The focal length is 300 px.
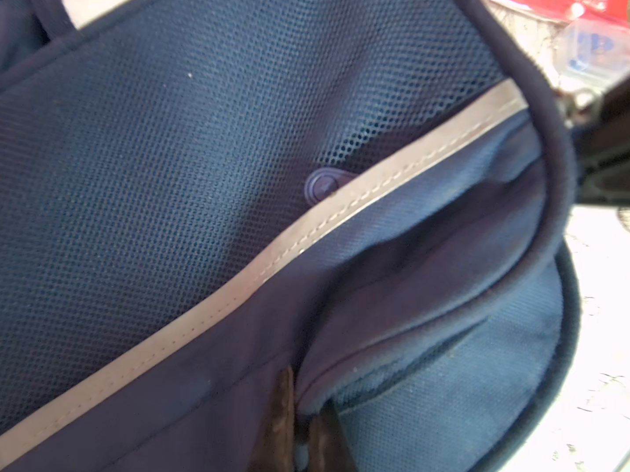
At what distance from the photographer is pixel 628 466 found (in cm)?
26.0

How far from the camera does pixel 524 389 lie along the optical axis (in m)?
0.096

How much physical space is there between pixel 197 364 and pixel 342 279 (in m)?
0.053

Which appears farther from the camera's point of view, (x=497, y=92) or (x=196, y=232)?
(x=196, y=232)

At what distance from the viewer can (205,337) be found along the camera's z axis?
0.096 metres

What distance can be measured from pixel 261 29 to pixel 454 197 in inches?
3.07

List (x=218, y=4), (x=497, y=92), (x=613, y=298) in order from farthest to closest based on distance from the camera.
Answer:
(x=613, y=298) > (x=218, y=4) > (x=497, y=92)

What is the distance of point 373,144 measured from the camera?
8.4 cm

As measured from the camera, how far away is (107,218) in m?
0.093

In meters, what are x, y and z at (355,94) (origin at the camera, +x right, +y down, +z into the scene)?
(0.011, -0.039, 0.084)

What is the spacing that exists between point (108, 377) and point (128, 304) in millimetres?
22

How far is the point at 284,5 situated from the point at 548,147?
0.280 feet

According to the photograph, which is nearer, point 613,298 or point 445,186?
point 445,186

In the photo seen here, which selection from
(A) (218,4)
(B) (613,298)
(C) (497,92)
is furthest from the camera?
(B) (613,298)

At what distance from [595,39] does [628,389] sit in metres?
0.292

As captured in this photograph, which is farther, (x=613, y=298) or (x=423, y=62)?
(x=613, y=298)

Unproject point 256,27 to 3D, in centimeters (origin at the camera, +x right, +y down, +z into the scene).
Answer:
(-2.0, -6.5, 9.4)

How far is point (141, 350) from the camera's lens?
0.094 metres

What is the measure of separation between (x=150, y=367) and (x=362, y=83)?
105 mm

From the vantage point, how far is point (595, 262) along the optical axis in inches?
10.52

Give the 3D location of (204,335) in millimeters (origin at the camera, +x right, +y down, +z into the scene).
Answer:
(-36, 30, 96)

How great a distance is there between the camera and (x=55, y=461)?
0.091 metres

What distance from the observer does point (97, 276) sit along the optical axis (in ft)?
0.307
